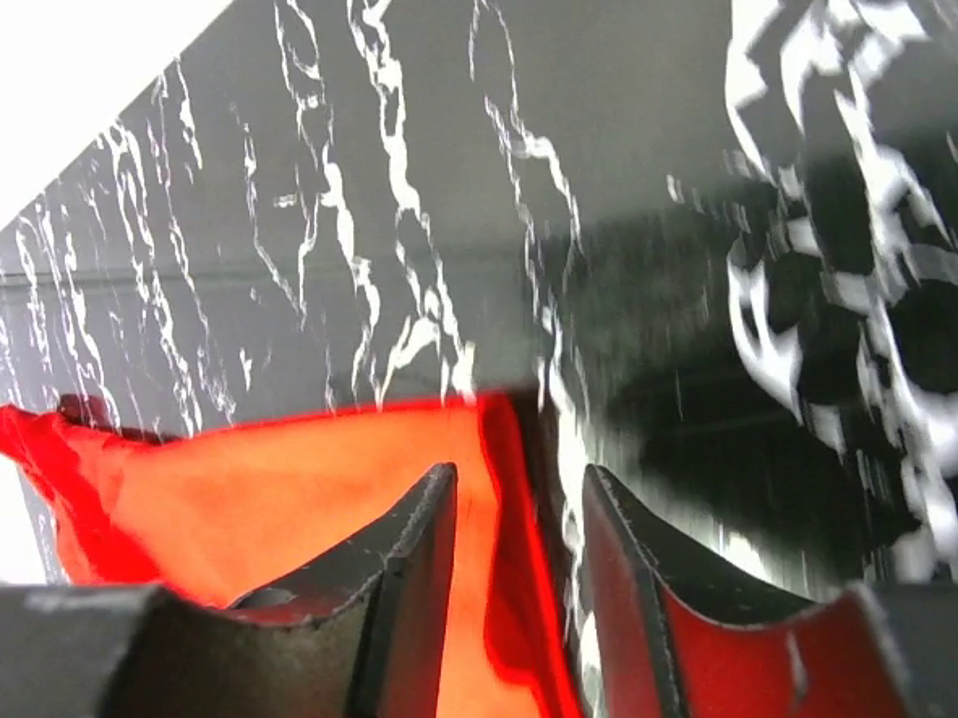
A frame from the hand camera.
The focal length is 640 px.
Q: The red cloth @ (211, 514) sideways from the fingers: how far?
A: Estimate: 15.2 cm to the left.
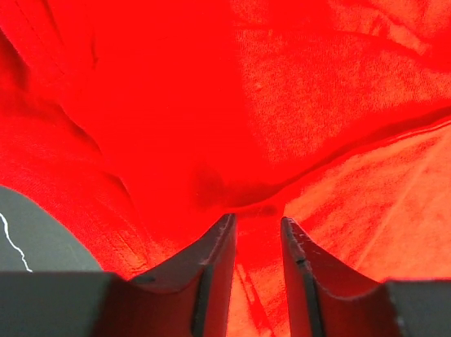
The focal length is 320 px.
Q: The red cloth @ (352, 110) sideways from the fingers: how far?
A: Estimate: 4.4 cm to the right.
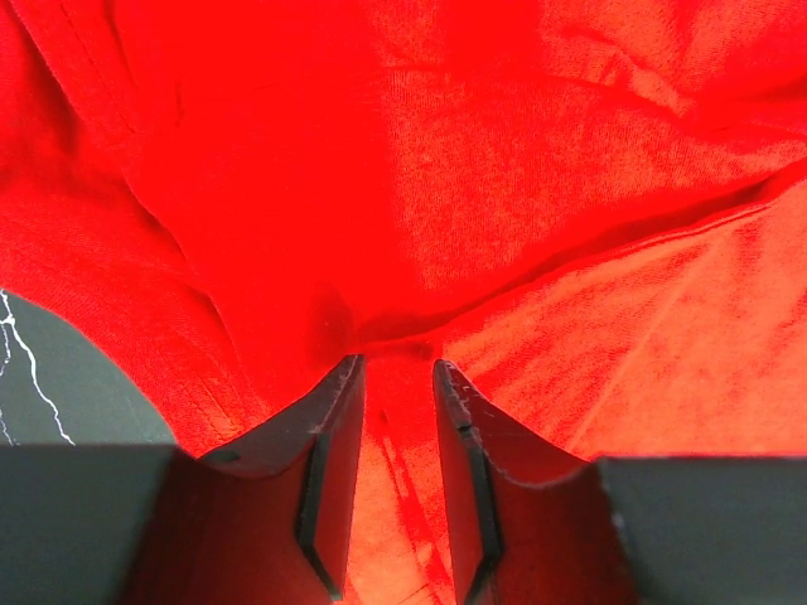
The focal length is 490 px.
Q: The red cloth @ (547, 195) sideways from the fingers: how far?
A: Estimate: 4.5 cm to the right.
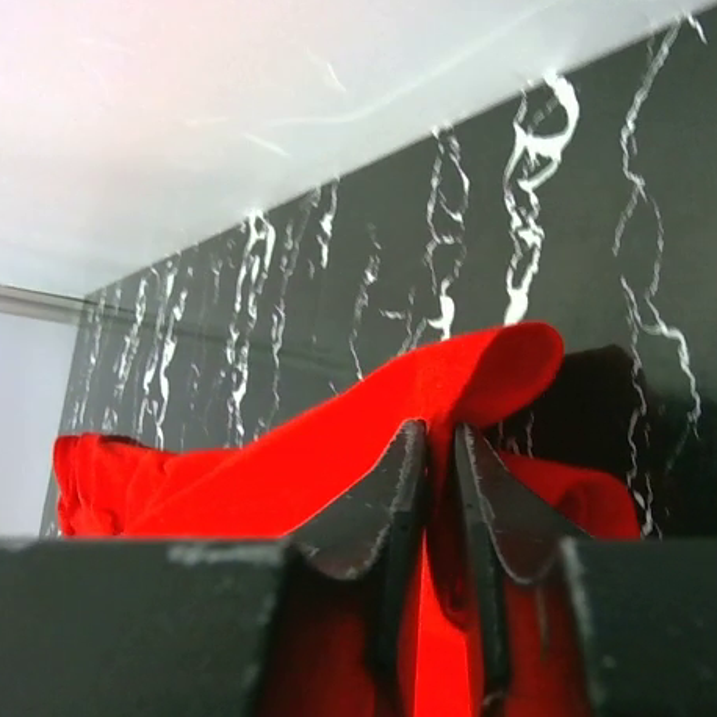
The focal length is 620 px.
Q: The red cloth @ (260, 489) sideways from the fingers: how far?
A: Estimate: 7.7 cm to the left.
